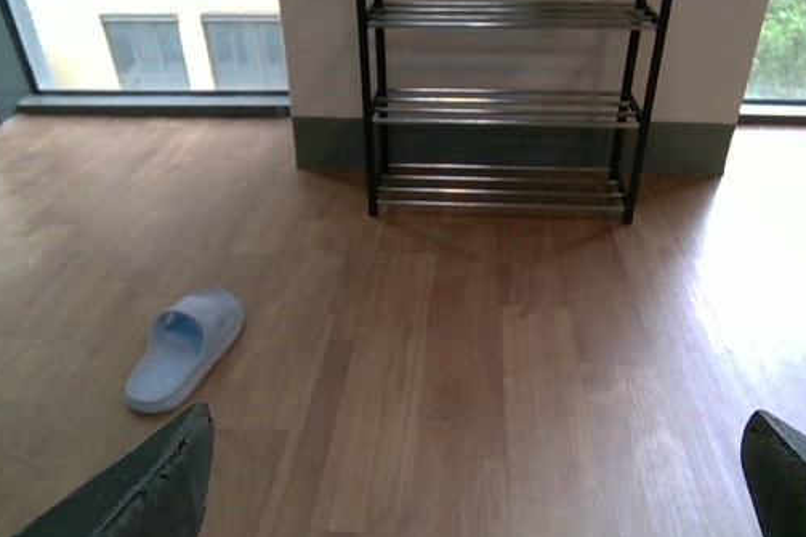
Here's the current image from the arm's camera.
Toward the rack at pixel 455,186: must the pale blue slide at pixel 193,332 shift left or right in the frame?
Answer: Right.
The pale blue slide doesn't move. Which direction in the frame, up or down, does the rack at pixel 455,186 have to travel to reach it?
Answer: Down.
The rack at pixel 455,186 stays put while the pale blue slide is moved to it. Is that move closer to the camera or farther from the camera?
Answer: Farther.
